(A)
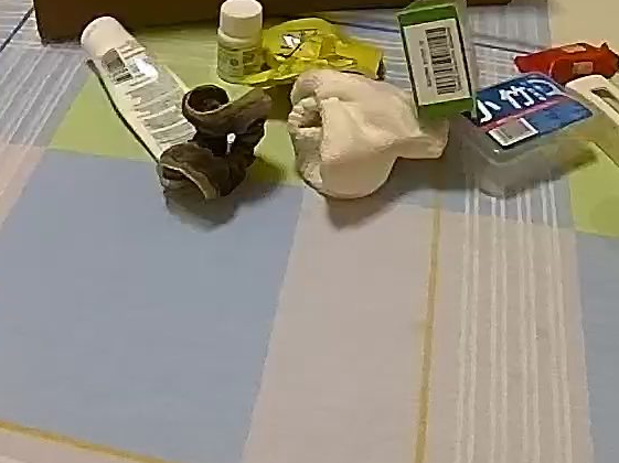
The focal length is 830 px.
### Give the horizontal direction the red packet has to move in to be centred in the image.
Left

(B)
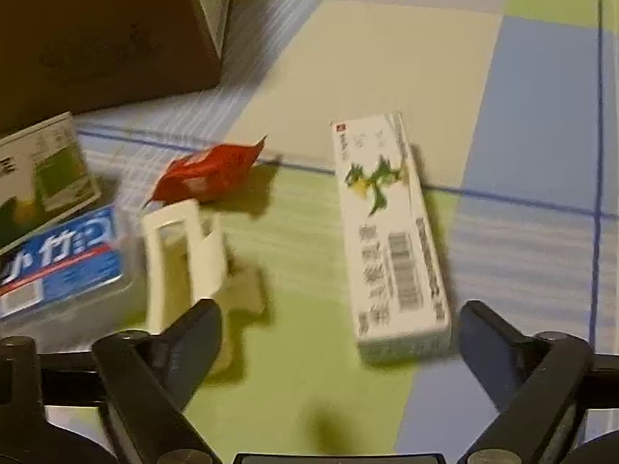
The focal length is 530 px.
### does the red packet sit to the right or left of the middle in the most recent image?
Left

